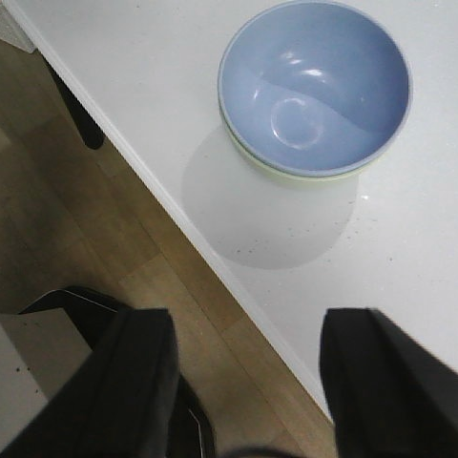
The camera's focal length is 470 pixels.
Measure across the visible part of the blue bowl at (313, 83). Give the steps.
Real span ≈ 13.2 cm
Edges: (234, 36), (388, 139)
Span in pixels = sqrt((388 - 234)^2 + (139 - 36)^2) = 185 px
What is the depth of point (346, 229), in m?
0.37
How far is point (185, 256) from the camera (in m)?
1.18
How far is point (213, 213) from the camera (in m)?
0.38
